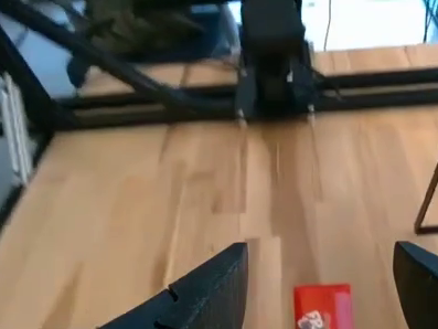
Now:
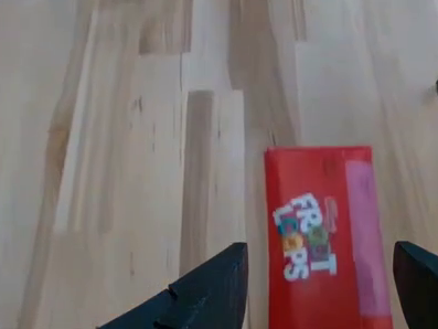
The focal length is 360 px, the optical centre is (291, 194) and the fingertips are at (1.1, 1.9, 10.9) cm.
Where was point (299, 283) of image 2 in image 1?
out of view
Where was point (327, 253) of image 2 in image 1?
out of view
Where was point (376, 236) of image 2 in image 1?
out of view
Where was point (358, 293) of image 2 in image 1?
out of view
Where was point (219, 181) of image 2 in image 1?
[264, 300]
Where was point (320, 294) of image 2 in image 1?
out of view
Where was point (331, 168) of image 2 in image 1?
[328, 297]
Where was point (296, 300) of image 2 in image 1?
out of view
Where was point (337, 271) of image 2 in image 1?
out of view
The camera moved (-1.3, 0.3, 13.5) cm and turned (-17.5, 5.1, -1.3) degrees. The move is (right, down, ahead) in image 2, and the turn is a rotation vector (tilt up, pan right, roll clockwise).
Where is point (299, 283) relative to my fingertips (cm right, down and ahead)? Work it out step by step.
Same point in image 1: out of view, so can't triangulate
Depth by eye ~ 11.4 cm
Right of the camera = (x - centre x) * depth / focal length = (299 - 291) * 11.4 / 360 = 0.3 cm
Down from the camera = (y - centre y) * depth / focal length = (283 - 194) * 11.4 / 360 = 2.8 cm
Offset = (right, down, depth) - fingertips = (0.3, 2.8, 11.4) - (1.1, 1.9, 10.9) = (-0.8, 0.9, 0.5) cm
Between the fingers? maybe
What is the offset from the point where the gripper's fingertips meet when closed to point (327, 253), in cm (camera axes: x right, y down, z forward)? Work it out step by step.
Same point in image 1: out of view, so can't triangulate
Depth by eye ~ 11.8 cm
Right of the camera = (x - centre x) * depth / focal length = (327 - 291) * 11.8 / 360 = 1.2 cm
Down from the camera = (y - centre y) * depth / focal length = (253 - 194) * 11.8 / 360 = 1.9 cm
Offset = (right, down, depth) - fingertips = (1.2, 1.9, 11.8) - (1.1, 1.9, 10.9) = (0.1, 0.0, 0.9) cm
Between the fingers? maybe
